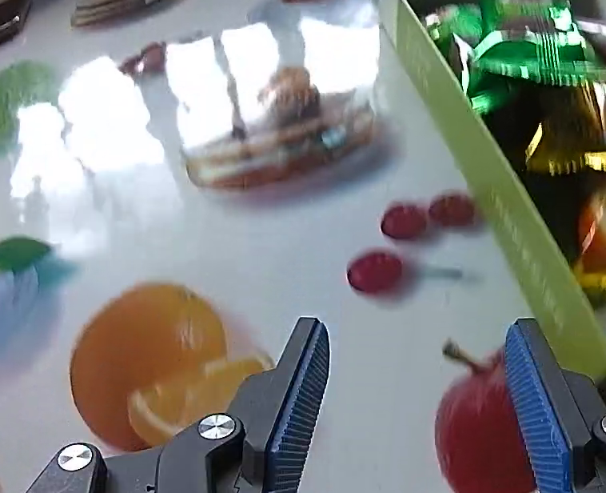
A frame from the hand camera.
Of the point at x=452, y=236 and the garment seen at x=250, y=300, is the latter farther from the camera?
No garment visible.
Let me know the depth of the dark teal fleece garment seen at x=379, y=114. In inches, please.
Not in frame.
